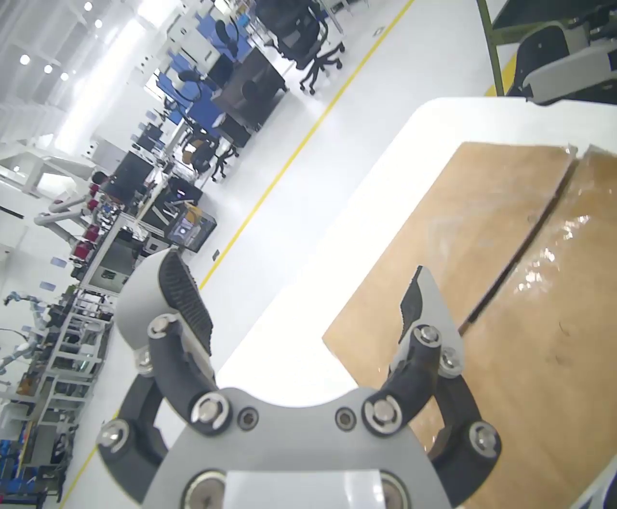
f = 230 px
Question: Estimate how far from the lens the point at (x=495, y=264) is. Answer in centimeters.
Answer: Roughly 20.8 cm

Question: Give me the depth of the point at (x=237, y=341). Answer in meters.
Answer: Roughly 1.628 m

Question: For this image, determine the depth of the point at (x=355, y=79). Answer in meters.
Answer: Roughly 2.117 m

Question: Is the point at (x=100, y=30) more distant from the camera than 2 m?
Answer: Yep

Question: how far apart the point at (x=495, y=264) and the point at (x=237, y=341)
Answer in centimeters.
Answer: Roughly 166.6 cm

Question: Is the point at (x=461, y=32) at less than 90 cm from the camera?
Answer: Nope

